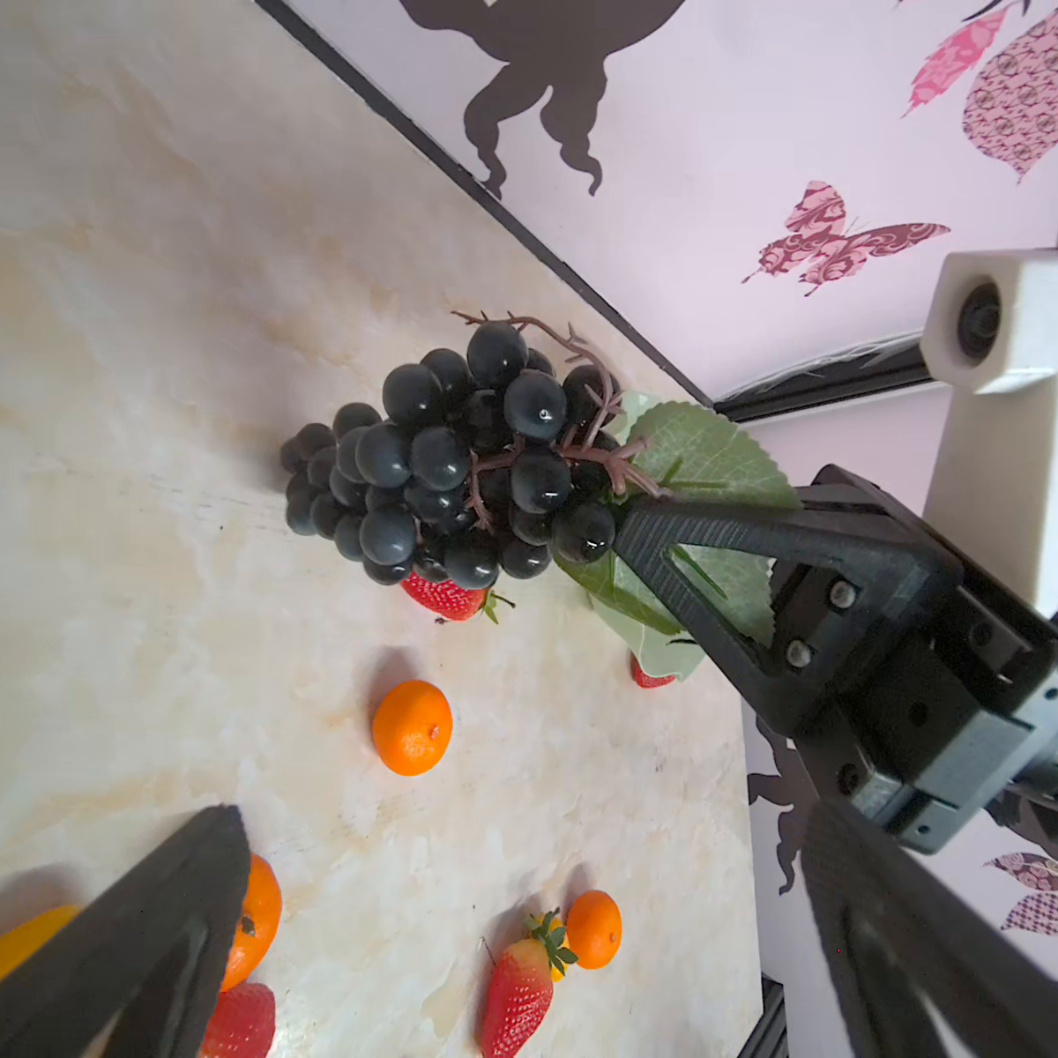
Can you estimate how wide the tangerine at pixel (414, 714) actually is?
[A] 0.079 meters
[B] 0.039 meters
B
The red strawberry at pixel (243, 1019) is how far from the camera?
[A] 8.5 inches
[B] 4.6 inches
A
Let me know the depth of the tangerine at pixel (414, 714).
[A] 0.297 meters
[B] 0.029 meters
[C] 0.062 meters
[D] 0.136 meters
A
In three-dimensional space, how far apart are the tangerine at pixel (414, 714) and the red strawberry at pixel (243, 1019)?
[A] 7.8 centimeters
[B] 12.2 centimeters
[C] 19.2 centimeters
B
